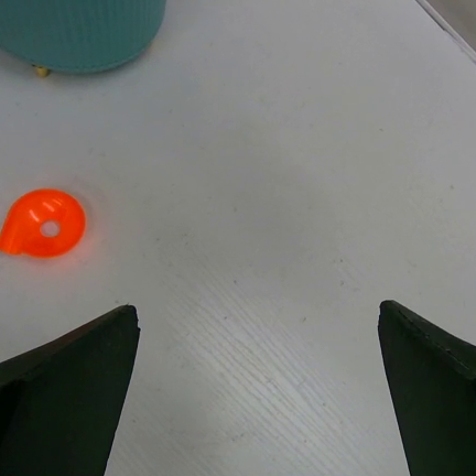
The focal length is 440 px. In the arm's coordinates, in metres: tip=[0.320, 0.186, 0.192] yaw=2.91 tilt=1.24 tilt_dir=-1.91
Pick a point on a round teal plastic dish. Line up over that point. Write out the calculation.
Round teal plastic dish: pixel (64, 30)
Where the gripper would land: (195, 364)
Error right in the image ≈ -0.102 m
Error up in the image ≈ 0.198 m
Image right, in the arm's axes = (cos(yaw), sin(yaw)) = (cos(2.91), sin(2.91)) = (-0.973, 0.230)
Image up, in the arm's axes = (-sin(yaw), cos(yaw)) = (-0.230, -0.973)
Move = error right * image right + error up * image up = -0.102 * (-0.973, 0.230) + 0.198 * (-0.230, -0.973) = (0.054, -0.216) m
New position = tip + move = (0.320, 0.186) + (0.054, -0.216) = (0.374, -0.030) m
Distance to move = sqrt(0.054^2 + (-0.216)^2) = 0.223 m
Lined up to begin with (within 0.02 m)? 0.223 >= 0.02, so no
